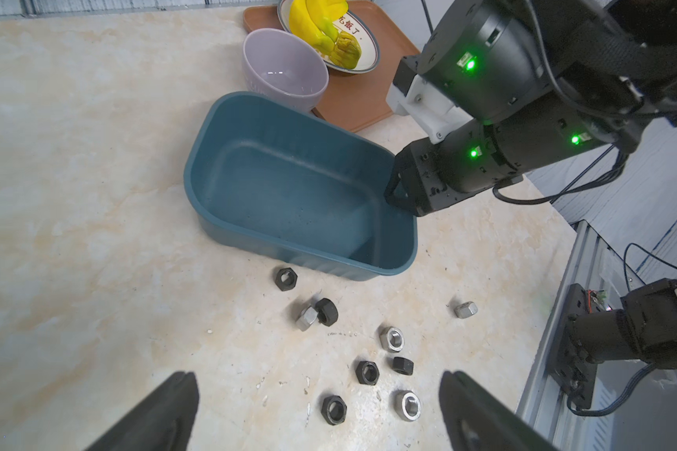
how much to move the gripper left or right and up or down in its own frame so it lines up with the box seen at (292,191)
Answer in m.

Left 0.022 m, down 0.023 m

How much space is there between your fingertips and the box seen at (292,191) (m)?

~0.253 m

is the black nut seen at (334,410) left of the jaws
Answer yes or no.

No

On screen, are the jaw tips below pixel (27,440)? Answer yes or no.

No

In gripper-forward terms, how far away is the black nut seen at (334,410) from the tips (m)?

~0.087 m

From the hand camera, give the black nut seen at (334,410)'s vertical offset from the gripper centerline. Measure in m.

Down 0.168 m

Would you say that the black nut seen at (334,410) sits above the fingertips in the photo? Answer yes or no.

No

